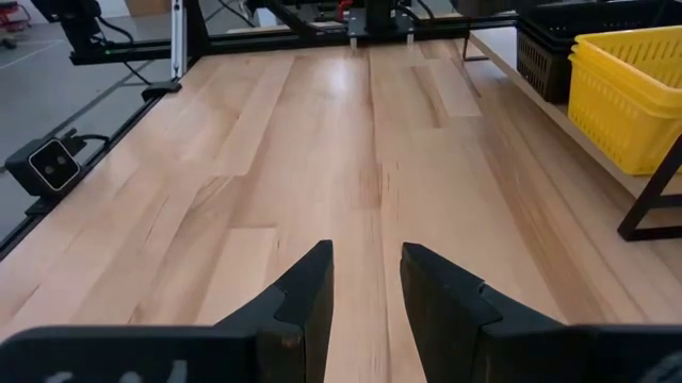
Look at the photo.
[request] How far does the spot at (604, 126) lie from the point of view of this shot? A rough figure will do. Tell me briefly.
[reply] The distance between the lens and the spot at (604, 126) is 26 cm.
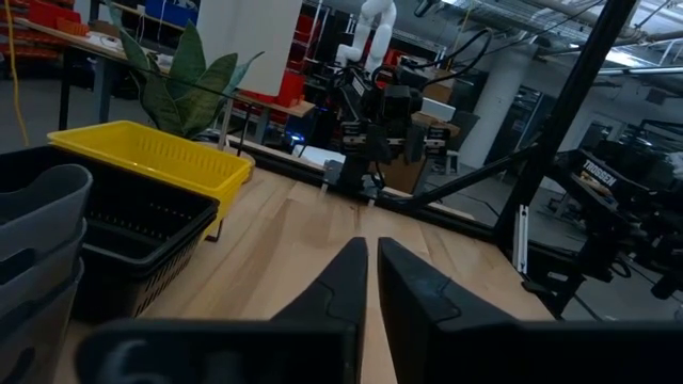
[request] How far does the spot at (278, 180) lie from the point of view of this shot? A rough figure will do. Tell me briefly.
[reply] The distance between the lens and the spot at (278, 180) is 71 cm.
